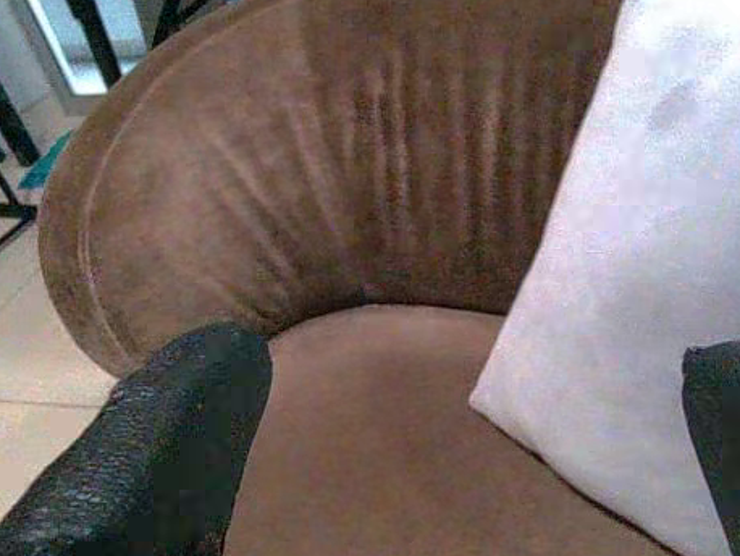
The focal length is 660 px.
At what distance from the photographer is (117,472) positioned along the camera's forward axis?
0.06 m

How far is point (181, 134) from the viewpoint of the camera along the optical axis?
2.254ft

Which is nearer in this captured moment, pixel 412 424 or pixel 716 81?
pixel 716 81

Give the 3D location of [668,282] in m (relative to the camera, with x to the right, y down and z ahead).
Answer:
(0.193, 0.003, 0.416)

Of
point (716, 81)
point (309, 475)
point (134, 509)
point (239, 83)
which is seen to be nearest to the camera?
point (134, 509)

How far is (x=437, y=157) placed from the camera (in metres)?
0.69

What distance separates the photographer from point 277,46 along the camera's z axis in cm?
70.7

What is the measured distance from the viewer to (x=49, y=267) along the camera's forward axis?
0.68 meters

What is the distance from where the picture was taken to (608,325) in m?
0.45

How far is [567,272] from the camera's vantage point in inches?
18.97

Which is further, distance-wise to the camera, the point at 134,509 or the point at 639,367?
the point at 639,367

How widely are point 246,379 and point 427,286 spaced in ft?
2.22

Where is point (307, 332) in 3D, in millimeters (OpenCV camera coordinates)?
(-72, 65, 787)

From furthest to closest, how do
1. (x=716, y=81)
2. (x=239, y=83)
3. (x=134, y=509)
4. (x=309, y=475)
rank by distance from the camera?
1. (x=239, y=83)
2. (x=309, y=475)
3. (x=716, y=81)
4. (x=134, y=509)

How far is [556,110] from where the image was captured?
623 millimetres

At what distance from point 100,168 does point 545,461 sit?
19.79 inches

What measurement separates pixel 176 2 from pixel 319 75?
473mm

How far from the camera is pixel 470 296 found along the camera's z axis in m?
0.75

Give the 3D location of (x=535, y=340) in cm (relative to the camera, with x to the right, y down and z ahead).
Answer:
(13.2, 5.0, 51.5)

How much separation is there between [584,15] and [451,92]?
0.14 m

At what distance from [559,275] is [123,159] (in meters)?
0.44

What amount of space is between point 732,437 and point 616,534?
0.48m

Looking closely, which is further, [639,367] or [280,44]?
[280,44]
